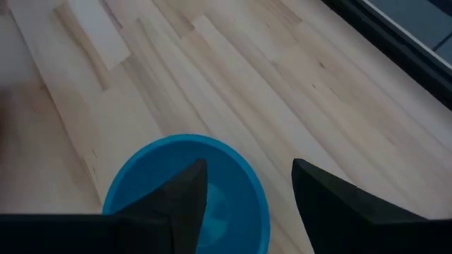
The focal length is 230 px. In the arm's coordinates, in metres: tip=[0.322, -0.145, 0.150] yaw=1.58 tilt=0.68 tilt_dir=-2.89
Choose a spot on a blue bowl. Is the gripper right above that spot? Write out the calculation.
Blue bowl: at (236, 222)
Spot straight below the gripper: (260, 180)
Offset right in the picture ≈ -0.028 m
Offset up in the picture ≈ -0.040 m
Picture right, in the arm's axes = (cos(yaw), sin(yaw)) = (cos(1.58), sin(1.58)) = (-0.009, 1.000)
Picture up, in the arm's axes = (-sin(yaw), cos(yaw)) = (-1.000, -0.009)
Move = offset right * picture right + offset up * picture up = -0.028 * (-0.009, 1.000) + (-0.040) * (-1.000, -0.009) = (0.040, -0.028) m
New position = tip + move = (0.322, -0.145) + (0.040, -0.028) = (0.362, -0.173) m
Distance to move = sqrt(0.040^2 + (-0.028)^2) = 0.049 m
Lined up (within 0.02 m)? 0.049 >= 0.02, so no
